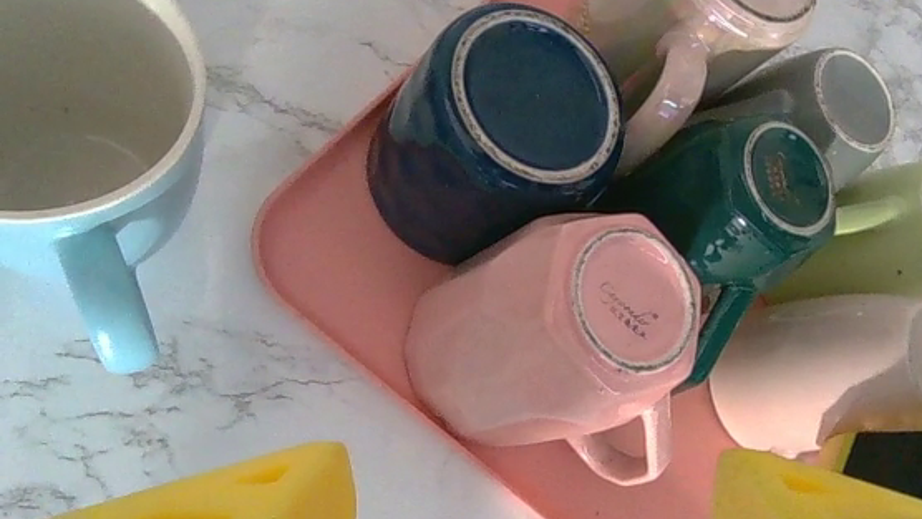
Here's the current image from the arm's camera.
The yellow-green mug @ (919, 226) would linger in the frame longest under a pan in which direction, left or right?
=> right
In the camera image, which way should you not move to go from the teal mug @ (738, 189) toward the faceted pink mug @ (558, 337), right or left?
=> right
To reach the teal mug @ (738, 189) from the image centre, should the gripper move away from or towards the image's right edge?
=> towards
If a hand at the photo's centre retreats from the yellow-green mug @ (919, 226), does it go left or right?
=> left
